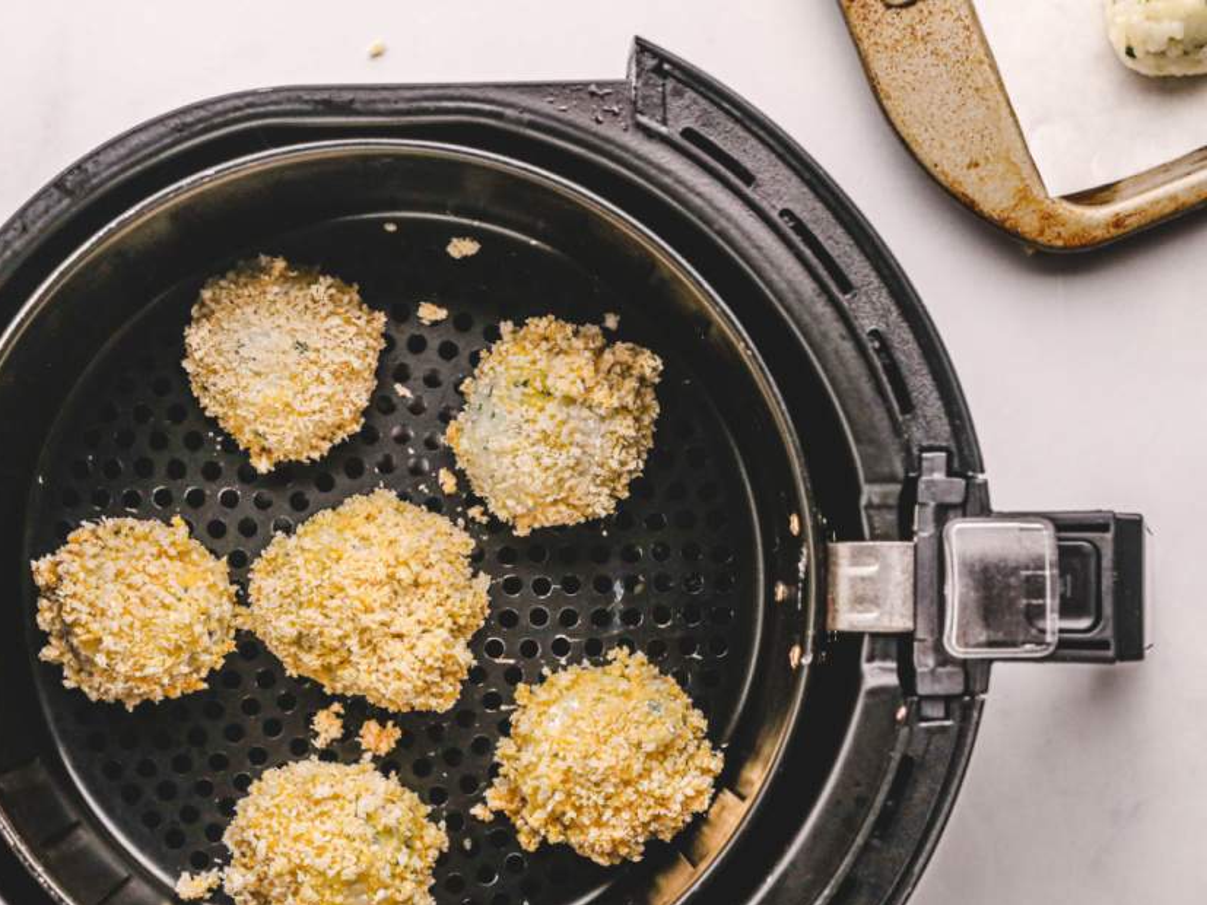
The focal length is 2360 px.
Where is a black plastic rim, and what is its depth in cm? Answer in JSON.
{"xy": [857, 683], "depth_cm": 57.1}
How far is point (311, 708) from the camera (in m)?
0.647
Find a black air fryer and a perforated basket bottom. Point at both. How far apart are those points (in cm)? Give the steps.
Black air fryer: at (691, 570), depth ≈ 63.8 cm
Perforated basket bottom: at (399, 444), depth ≈ 64.4 cm
Offset in the image plane ≈ 8.6 cm
Depth offset = 64.4 − 63.8 = 0.6 cm
Straight-line distance = √(offset in the image plane² + depth offset²) = √(8.6² + 0.6²) = 8.6 cm
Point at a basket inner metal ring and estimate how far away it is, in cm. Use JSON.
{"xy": [254, 717], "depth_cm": 64.9}
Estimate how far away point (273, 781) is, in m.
0.634
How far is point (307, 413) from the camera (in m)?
0.627
